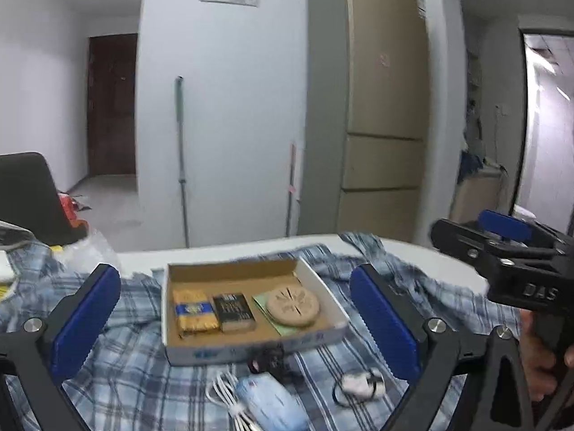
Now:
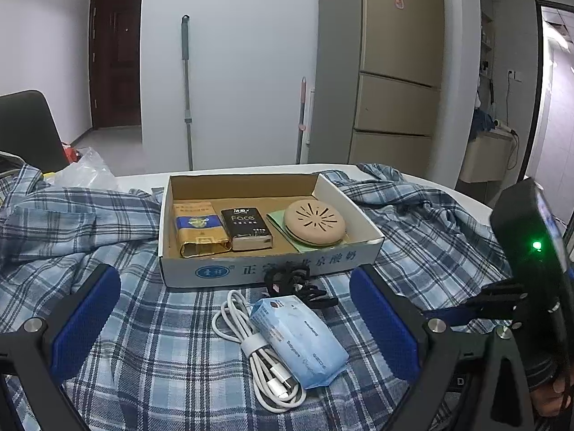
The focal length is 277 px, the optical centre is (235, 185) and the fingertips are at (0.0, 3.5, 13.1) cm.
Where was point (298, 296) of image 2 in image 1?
[272, 373]
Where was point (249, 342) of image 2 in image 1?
[234, 408]
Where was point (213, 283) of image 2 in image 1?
[207, 361]
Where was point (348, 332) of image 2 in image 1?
[313, 397]
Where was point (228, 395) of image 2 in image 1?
out of view
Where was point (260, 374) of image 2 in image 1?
[241, 429]
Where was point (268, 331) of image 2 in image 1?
[247, 401]
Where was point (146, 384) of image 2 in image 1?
out of view
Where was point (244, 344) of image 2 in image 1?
[230, 409]
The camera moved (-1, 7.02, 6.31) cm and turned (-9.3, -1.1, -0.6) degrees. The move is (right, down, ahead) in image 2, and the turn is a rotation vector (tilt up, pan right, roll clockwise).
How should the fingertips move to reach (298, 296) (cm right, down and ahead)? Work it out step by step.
In image 1: (272, 373)
Lens distortion: too large to triangulate
Depth by eye: about 22.7 cm
Right of the camera: about 5.5 cm
Down from the camera: about 9.8 cm
Offset = (right, down, depth) - fingertips = (5.5, 9.8, 22.7) - (0.0, 3.5, 13.1) = (5.5, 6.3, 9.6) cm
Would the fingertips close on that exact spot? no
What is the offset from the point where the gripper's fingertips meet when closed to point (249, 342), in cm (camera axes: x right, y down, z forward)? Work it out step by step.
In image 1: (234, 408)
Lens distortion: too large to triangulate
Depth by eye: about 18.5 cm
Right of the camera: about 1.0 cm
Down from the camera: about 11.9 cm
Offset = (right, down, depth) - fingertips = (1.0, 11.9, 18.5) - (0.0, 3.5, 13.1) = (1.0, 8.4, 5.4) cm
Would the fingertips close on that exact spot? no
